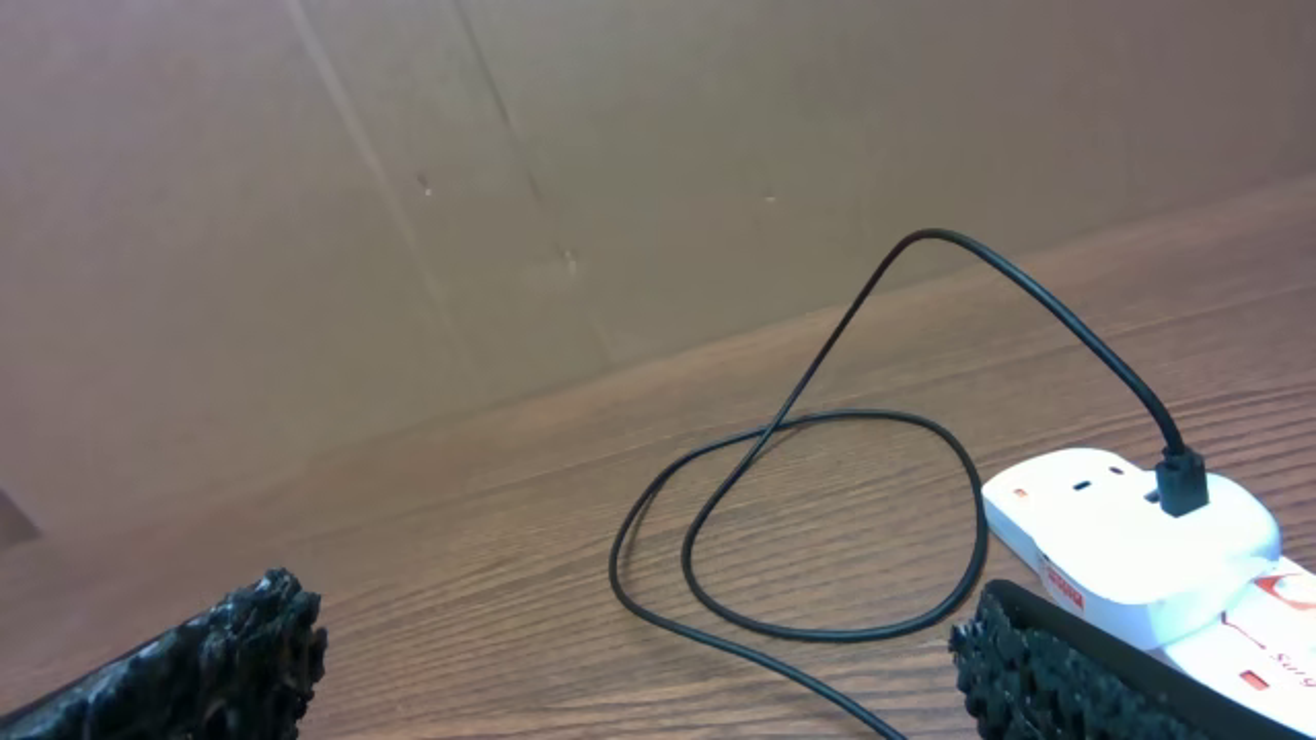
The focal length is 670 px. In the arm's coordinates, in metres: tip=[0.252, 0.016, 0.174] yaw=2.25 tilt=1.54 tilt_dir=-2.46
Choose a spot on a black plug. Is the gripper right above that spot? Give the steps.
Black plug: pixel (1181, 471)
Spot straight below the gripper: below the picture
Error right in the picture ≈ 0.147 m
Error up in the picture ≈ 0.113 m
Picture right, in the arm's axes = (cos(yaw), sin(yaw)) = (cos(2.25), sin(2.25)) = (-0.628, 0.778)
Picture up, in the arm's axes = (-sin(yaw), cos(yaw)) = (-0.778, -0.628)
Move = error right · picture right + error up · picture up = 0.147 · (-0.628, 0.778) + 0.113 · (-0.778, -0.628) = (-0.180, 0.043) m
Goal = tip + move = (0.252, 0.016) + (-0.180, 0.043) = (0.072, 0.059) m
Distance to move = √((-0.180)² + 0.043²) = 0.185 m
Lined up (within 0.02 m)? 0.185 ≥ 0.02, so no
